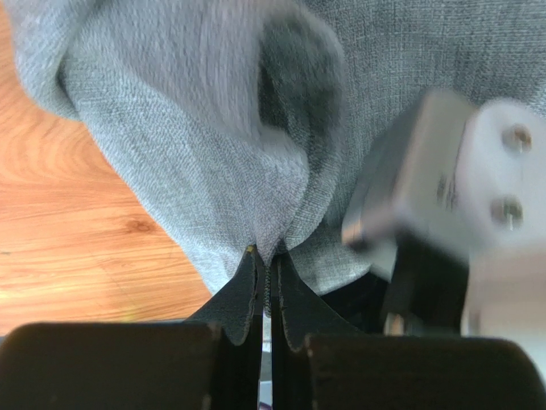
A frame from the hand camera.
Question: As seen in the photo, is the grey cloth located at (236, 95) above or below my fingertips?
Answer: above

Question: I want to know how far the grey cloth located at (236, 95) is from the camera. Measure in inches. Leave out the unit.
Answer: 4.6

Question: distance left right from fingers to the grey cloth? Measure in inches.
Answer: left: 0.4

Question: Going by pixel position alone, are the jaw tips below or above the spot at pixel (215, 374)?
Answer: above

